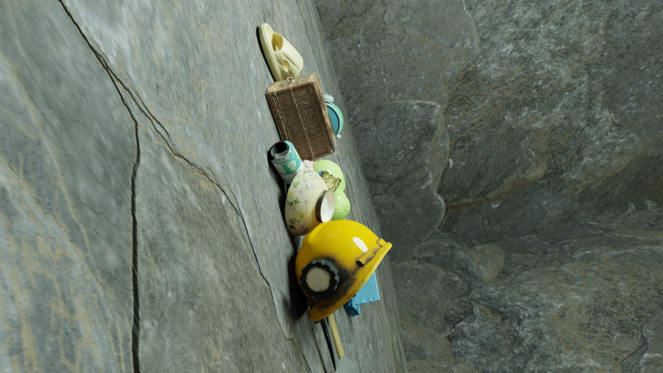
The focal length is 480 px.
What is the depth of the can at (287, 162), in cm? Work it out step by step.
Opposite edges: (273, 145), (292, 180)
Real size ≈ 8.4 cm
Size in pixels = √((292 − 273)² + (180 − 145)²) = 40 px
Depth = focal length × real size / size in pixels = 480 × 8.4 / 40 = 100.8 cm
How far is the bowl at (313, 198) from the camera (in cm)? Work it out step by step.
Opposite edges: (306, 167), (306, 234)
Real size ≈ 13.9 cm
Size in pixels = 234 − 167 = 67 px
Depth = focal length × real size / size in pixels = 480 × 13.9 / 67 = 99.6 cm
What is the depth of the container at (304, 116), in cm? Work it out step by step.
Opposite edges: (288, 78), (314, 160)
Real size ≈ 20.3 cm
Size in pixels = √((314 − 288)² + (160 − 78)²) = 86 px
Depth = focal length × real size / size in pixels = 480 × 20.3 / 86 = 113.3 cm
